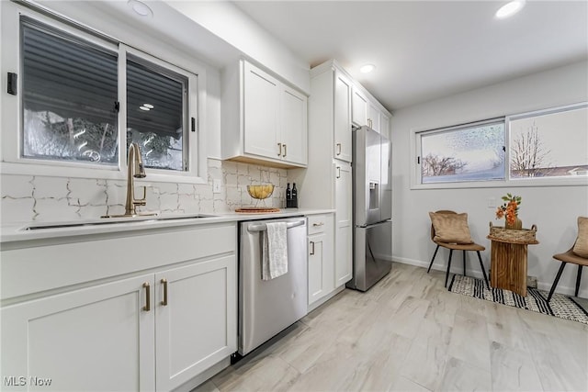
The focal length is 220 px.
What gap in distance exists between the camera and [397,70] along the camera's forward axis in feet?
8.33

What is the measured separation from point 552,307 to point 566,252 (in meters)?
0.69

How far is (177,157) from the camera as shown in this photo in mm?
1791

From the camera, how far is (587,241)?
2.06 metres

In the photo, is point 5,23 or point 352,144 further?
point 352,144

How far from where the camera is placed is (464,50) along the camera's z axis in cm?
220

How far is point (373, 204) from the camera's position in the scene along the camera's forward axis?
2.65 meters

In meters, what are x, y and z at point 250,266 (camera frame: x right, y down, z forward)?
(-0.28, 0.45, 1.40)

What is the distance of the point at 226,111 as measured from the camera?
1.95 meters

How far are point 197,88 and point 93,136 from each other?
85cm

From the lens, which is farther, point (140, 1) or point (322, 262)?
point (322, 262)

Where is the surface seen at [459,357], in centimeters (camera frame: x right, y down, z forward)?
(111, 108, 146)

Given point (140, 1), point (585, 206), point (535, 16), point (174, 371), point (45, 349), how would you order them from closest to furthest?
1. point (45, 349)
2. point (174, 371)
3. point (140, 1)
4. point (535, 16)
5. point (585, 206)

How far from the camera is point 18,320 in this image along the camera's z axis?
0.72 m

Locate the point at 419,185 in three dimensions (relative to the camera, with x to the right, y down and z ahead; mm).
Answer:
(1954, -158, 3408)

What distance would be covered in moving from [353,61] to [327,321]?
263cm

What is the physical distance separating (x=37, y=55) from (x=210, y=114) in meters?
1.00

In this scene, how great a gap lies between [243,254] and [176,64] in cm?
159

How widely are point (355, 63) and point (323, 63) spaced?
38 centimetres

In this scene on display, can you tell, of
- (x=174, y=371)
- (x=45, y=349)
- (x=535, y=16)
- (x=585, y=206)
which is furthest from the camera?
(x=585, y=206)

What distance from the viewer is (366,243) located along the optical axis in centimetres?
248

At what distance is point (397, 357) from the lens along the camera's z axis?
146cm

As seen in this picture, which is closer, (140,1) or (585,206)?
(140,1)
